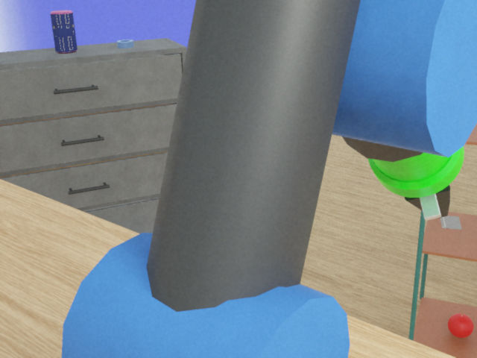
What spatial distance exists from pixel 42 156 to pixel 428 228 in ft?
3.817

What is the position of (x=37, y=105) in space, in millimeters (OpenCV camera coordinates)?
(-588, -215, 1728)

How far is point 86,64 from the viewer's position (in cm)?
174.2

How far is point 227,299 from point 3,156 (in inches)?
64.18

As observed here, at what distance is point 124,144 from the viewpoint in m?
1.869

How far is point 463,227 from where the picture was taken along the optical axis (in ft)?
5.593

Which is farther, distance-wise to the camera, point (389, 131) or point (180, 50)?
point (180, 50)

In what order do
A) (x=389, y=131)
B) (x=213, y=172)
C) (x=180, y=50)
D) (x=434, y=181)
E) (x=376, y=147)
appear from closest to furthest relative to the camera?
(x=213, y=172)
(x=389, y=131)
(x=376, y=147)
(x=434, y=181)
(x=180, y=50)

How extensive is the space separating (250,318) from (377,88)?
12.5 centimetres

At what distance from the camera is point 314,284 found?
6.707 ft

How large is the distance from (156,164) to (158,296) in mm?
1674

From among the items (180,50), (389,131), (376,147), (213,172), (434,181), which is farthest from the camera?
(180,50)

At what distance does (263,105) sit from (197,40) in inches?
1.85

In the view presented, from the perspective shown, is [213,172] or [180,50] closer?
[213,172]

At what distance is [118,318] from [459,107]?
0.672 feet

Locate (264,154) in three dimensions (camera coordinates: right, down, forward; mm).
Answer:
(12, -11, 261)

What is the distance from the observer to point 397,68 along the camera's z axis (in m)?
0.275

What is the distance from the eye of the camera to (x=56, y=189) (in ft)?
6.017

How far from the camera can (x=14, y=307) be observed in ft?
2.144

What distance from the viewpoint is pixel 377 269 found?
6.971ft

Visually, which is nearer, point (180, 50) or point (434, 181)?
point (434, 181)

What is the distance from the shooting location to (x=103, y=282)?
0.984 feet

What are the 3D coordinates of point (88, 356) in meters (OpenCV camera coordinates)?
(-0.074, 0.087, 0.291)
